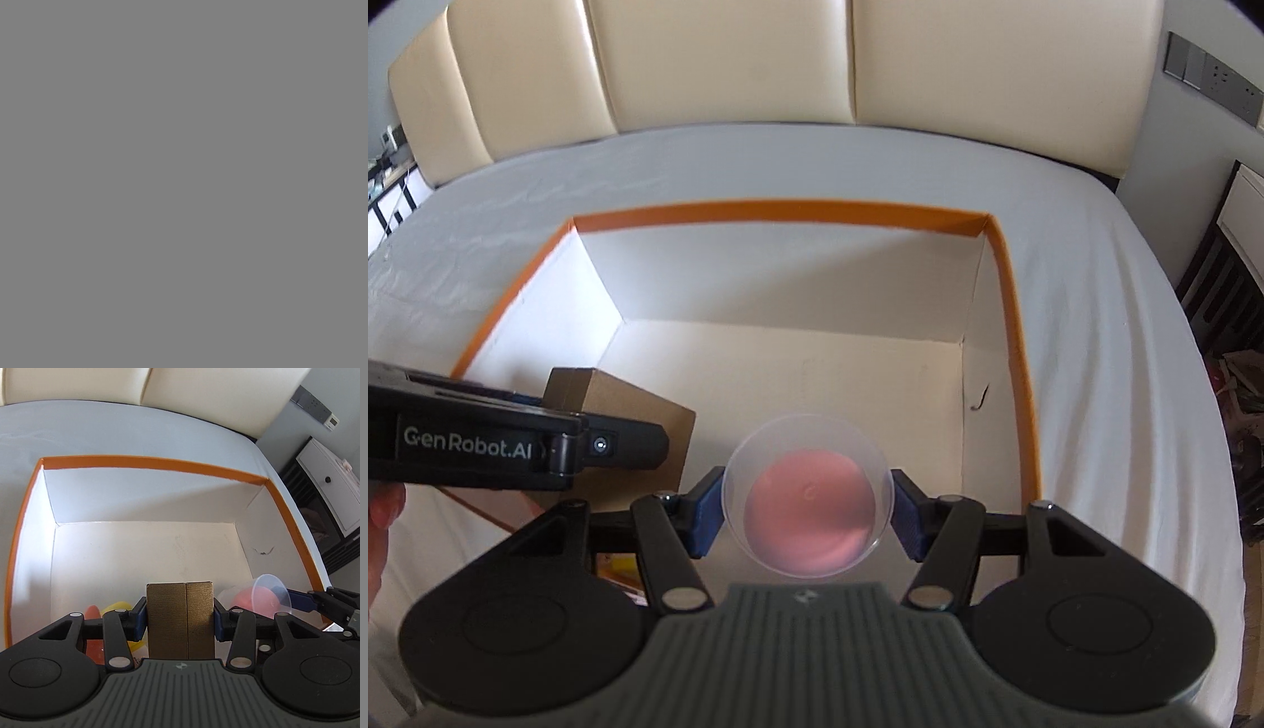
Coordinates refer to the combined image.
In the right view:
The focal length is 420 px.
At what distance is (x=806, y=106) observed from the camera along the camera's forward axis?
529 mm

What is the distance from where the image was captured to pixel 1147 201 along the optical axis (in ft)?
1.677

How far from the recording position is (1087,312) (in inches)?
11.60

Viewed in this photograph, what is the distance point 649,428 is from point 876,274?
16.5 centimetres

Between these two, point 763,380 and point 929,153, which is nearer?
point 763,380

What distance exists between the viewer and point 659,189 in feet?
1.521

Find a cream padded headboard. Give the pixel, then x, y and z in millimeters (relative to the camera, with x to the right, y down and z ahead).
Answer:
(732, 60), at (-120, -478, 481)

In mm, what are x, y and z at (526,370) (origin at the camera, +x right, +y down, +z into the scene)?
(-190, -7, 229)

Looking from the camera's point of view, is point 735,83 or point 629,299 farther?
point 735,83

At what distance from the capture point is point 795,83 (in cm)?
50.1

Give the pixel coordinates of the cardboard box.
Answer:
(630, 415)

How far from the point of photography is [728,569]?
0.634ft

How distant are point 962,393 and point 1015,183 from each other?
337 millimetres

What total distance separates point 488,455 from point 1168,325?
468 mm

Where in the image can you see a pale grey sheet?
(1123, 335)

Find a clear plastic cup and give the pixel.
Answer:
(808, 493)

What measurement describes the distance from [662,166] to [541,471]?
21.71 inches

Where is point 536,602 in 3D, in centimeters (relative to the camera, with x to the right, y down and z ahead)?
(-4.3, 3.5, 4.8)

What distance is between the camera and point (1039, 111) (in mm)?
426

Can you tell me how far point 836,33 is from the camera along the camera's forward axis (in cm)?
42.2

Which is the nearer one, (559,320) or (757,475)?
(757,475)
